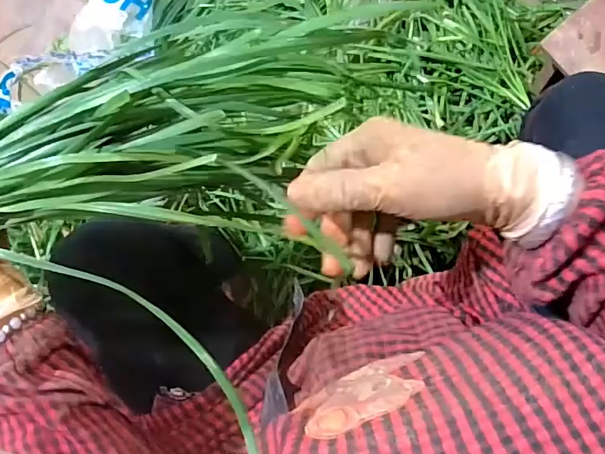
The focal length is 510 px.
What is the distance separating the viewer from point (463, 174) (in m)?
0.26

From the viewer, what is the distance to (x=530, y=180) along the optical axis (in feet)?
0.84

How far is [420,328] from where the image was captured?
1.293ft

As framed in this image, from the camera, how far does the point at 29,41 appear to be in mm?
998

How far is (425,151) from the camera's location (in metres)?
0.27

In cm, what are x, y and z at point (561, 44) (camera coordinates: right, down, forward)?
(27.8, -19.6, 46.4)

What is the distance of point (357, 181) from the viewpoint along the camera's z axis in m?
0.27

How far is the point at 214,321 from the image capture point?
89.2 centimetres

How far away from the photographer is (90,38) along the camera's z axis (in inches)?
26.55

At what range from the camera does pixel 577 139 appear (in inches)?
13.58

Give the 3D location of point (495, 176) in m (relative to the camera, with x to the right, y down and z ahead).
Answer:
(0.105, -0.028, 0.259)
